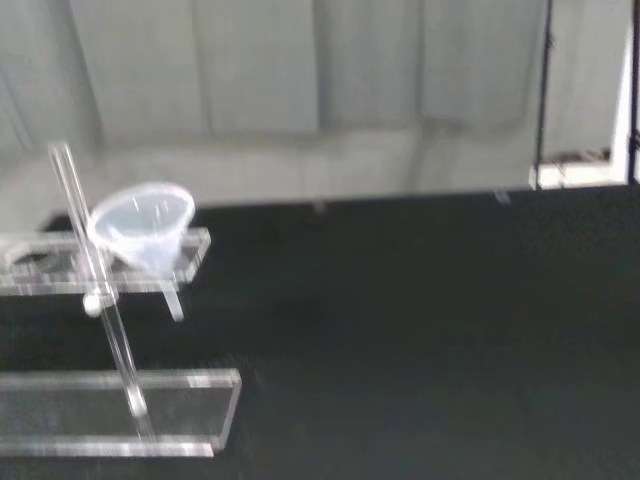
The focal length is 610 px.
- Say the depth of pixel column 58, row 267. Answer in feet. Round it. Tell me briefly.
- Roughly 2 feet.
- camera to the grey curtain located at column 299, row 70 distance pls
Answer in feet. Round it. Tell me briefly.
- Looks like 4 feet.
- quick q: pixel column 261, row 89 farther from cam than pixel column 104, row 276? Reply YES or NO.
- YES
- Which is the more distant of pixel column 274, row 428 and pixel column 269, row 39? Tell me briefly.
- Probably pixel column 269, row 39.
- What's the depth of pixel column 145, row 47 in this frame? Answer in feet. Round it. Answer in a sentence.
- The depth is 4 feet.
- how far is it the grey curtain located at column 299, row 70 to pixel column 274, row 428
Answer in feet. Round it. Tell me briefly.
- 3 feet or so.
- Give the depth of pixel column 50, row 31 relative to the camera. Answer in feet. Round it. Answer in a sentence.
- Its depth is about 4 feet.
